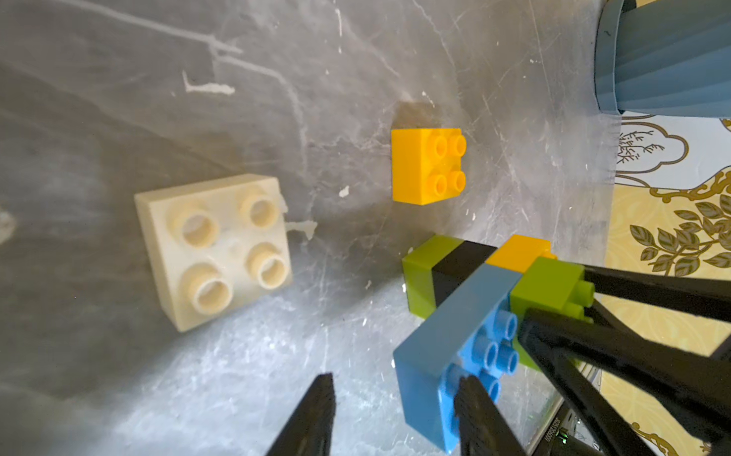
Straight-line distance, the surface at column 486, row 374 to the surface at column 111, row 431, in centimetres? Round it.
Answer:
About 12 centimetres
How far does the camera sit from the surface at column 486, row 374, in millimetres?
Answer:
About 126 millimetres
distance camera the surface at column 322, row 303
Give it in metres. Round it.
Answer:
About 0.14 metres
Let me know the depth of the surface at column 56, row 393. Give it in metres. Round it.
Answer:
About 0.09 metres
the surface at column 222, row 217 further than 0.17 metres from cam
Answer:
Nope
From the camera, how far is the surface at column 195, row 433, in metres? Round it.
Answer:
About 0.11 metres
